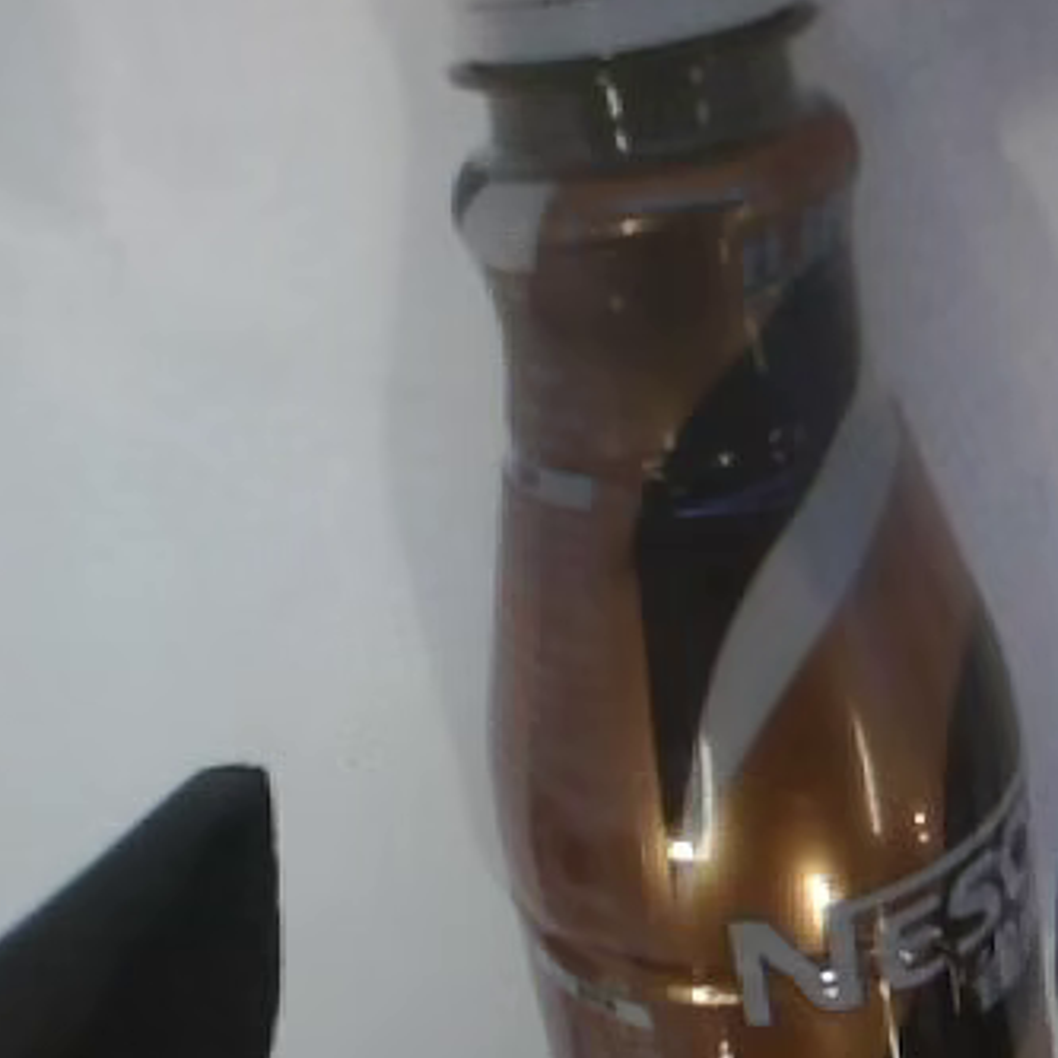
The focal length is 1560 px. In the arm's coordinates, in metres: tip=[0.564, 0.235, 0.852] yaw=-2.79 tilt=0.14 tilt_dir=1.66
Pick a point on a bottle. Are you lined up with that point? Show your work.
Bottle: pixel (757, 757)
Going straight down, the gripper lands at: (680, 690)
Gap right in the picture ≈ 0.007 m
Gap up in the picture ≈ -0.006 m
Picture right, in the arm's axes = (cos(yaw), sin(yaw)) = (cos(-2.79), sin(-2.79)) = (-0.939, -0.344)
Picture up, in the arm's axes = (-sin(yaw), cos(yaw)) = (0.344, -0.939)
Move = gap right · picture right + gap up · picture up = 0.007 · (-0.939, -0.344) + (-0.006) · (0.344, -0.939) = (-0.009, 0.003) m
Target = tip + move = (0.564, 0.235) + (-0.009, 0.003) = (0.555, 0.238) m
Length of the move = √((-0.009)² + 0.003²) = 0.009 m
Lined up (within 0.02 m)? 0.009 < 0.02, so yes
